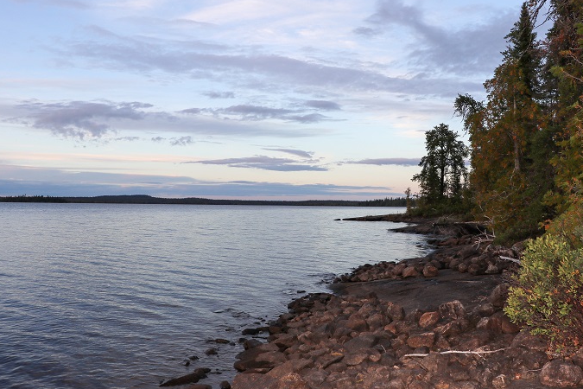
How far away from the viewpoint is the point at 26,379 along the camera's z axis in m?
13.6

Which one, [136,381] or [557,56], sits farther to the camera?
[557,56]

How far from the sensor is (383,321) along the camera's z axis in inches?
599

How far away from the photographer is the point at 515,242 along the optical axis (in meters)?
29.1

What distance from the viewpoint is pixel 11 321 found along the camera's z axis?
19.6m

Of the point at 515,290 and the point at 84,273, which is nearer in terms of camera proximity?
the point at 515,290

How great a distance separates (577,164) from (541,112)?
13311 mm

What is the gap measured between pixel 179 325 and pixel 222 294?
6.26 m

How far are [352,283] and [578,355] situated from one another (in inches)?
774

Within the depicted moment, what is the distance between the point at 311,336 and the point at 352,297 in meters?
6.72

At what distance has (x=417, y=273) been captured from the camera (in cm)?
2492

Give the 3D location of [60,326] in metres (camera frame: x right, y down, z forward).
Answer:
(-9.32, 5.29, 19.01)

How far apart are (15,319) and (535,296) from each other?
19.8 m

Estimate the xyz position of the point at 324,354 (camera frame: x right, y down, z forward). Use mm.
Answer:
(884, 4314, 12734)

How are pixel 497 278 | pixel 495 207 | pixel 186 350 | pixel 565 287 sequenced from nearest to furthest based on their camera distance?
pixel 565 287 → pixel 186 350 → pixel 497 278 → pixel 495 207

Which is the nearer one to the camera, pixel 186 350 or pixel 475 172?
pixel 186 350

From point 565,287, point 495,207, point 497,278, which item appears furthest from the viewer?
point 495,207

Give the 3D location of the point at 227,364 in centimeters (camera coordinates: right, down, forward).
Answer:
(-199, 528, 1474)

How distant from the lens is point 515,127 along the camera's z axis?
31675 millimetres

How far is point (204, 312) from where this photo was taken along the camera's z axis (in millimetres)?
21319

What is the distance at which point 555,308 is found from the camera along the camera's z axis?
979 centimetres

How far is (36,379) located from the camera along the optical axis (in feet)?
44.5

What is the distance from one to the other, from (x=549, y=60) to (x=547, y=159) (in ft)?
28.7
